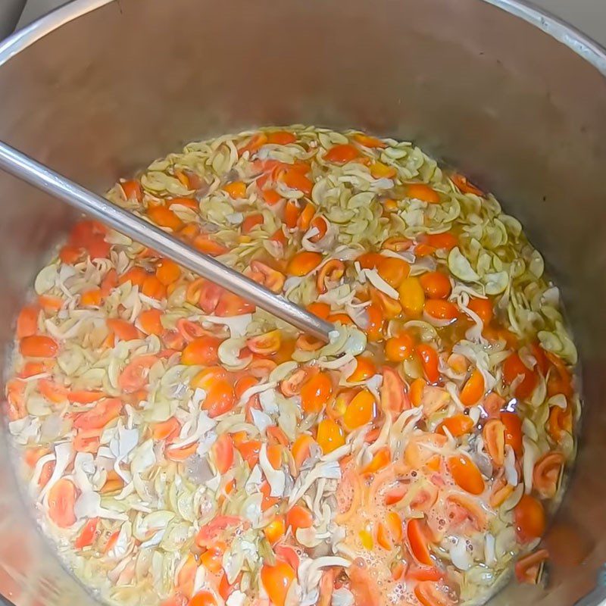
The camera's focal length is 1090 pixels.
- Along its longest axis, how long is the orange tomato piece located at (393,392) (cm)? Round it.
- Maybe 4 cm.
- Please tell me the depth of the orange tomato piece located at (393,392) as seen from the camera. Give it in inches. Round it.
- About 32 in from the camera.
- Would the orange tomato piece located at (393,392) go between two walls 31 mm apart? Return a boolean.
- True
